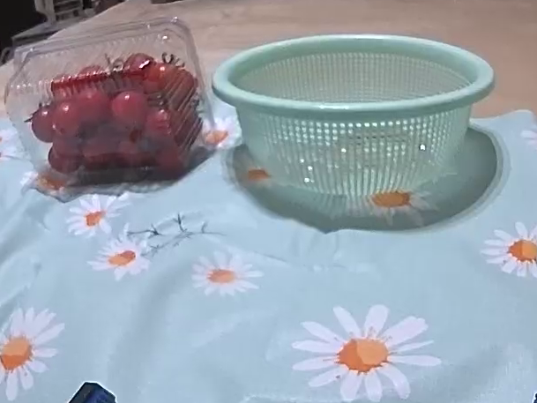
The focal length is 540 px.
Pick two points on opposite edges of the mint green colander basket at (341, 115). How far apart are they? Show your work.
Physical size: about 15.4 cm
Edges: (237, 116), (469, 116)
Apparent size = 469 - 237 = 232 px
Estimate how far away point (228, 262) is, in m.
0.320
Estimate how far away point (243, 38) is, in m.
0.830
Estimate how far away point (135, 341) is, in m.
0.262
